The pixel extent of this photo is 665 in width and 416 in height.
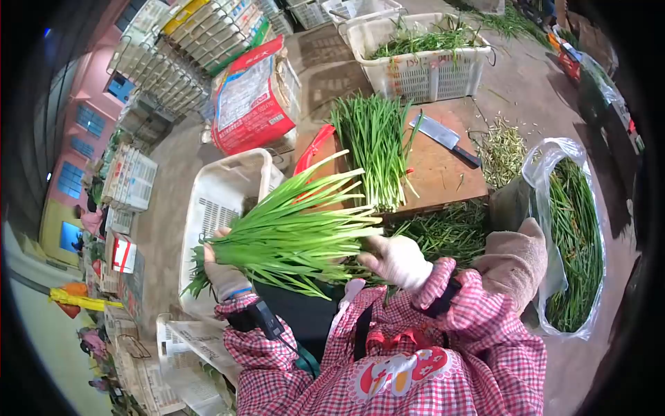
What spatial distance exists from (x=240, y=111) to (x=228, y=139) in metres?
0.14

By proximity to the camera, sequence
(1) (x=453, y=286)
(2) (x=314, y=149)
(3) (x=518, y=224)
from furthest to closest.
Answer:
(2) (x=314, y=149)
(3) (x=518, y=224)
(1) (x=453, y=286)

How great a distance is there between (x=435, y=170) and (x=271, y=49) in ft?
3.94

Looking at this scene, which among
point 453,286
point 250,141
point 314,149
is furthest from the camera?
point 250,141

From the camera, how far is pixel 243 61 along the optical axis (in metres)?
1.08

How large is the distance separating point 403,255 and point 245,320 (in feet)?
0.91

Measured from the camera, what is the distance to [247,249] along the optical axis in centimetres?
34.1

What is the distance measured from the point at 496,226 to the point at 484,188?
18.9 centimetres

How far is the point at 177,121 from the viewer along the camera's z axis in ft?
7.07

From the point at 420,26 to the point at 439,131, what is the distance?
68.5 cm

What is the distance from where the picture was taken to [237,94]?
90.1cm

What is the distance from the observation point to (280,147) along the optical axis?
1.08m

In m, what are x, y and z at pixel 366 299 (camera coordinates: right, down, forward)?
(0.105, 0.247, 0.504)

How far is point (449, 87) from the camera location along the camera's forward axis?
0.85 m

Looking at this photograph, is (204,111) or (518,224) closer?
(518,224)

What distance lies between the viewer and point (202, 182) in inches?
35.81

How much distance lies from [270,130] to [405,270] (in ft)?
2.74

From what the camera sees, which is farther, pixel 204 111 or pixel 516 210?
pixel 204 111

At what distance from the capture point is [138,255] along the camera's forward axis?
1.80 meters

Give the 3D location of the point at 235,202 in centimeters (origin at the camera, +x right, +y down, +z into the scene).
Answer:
(-47.4, -0.5, 105.6)

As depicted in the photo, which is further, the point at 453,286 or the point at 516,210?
the point at 516,210

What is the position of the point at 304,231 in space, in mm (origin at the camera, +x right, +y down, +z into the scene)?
(-34, 47, 346)

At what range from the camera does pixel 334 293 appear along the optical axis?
2.627 feet
